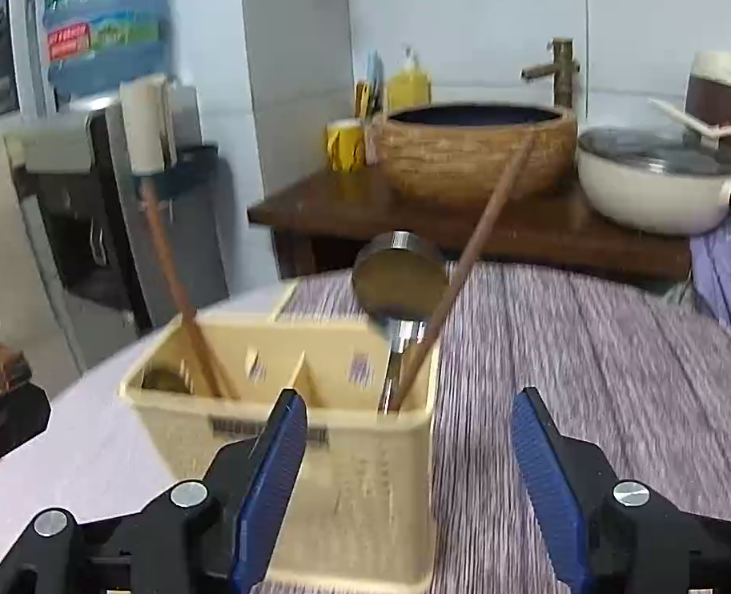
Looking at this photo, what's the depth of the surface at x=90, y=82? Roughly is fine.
81 cm.
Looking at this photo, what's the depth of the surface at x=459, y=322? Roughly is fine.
51 cm.
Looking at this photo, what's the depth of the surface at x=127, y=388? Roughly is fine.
21 cm.
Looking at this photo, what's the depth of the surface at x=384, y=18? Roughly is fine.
108 cm.
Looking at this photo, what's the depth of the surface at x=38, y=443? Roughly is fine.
38 cm.
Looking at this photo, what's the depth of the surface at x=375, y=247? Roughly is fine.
21 cm.
